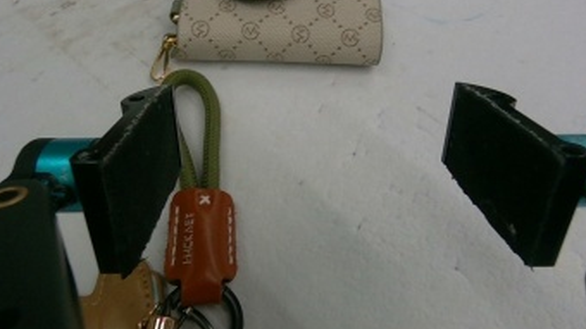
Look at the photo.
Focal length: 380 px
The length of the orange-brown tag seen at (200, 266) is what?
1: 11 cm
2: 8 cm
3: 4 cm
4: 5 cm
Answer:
3
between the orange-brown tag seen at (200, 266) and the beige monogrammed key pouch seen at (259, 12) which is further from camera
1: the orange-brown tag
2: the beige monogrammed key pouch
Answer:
2
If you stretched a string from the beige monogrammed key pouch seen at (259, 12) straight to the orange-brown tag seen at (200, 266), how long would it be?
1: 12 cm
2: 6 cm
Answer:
1
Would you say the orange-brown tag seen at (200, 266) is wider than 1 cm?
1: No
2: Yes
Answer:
2
